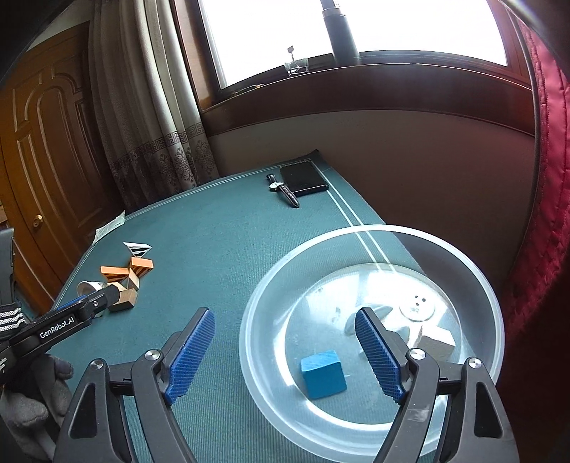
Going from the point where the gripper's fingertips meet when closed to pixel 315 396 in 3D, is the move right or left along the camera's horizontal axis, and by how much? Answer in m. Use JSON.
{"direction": "right", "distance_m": 0.021}

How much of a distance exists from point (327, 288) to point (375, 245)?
0.083 meters

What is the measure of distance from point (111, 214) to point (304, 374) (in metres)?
1.335

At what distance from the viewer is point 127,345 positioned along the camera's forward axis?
0.698 feet

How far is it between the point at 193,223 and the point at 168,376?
0.398 metres

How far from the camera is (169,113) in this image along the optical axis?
2.007 ft

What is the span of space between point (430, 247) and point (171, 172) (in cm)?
90.9

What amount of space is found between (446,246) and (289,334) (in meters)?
0.183

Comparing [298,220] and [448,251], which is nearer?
[448,251]

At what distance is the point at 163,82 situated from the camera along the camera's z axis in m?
0.543

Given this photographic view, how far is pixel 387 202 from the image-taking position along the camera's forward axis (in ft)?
1.749

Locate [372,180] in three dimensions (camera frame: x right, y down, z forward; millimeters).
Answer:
(225, -185, 522)

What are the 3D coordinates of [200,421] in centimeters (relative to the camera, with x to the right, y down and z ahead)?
(-7.5, 14.9, 13.7)

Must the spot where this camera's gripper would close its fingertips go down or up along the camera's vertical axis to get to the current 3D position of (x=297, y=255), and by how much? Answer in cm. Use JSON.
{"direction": "up", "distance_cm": 3.1}

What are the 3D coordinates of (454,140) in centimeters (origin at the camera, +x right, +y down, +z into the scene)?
(37.0, -24.2, 33.1)

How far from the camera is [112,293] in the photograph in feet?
0.536

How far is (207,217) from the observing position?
422 millimetres

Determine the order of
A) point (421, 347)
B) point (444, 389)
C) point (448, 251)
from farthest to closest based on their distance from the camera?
point (448, 251) → point (421, 347) → point (444, 389)

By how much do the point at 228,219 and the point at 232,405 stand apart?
0.311 m

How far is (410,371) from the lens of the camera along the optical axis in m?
0.064

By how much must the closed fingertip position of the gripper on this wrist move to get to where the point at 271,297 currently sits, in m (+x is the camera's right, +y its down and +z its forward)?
(-0.015, 0.008, 0.073)

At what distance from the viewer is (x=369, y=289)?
0.211 m

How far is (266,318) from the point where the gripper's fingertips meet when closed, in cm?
6.8

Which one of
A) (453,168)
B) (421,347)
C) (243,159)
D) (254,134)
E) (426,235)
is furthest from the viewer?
(243,159)

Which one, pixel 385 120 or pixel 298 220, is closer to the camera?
pixel 298 220

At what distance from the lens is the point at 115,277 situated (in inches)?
12.26

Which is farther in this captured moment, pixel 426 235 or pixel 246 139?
pixel 246 139
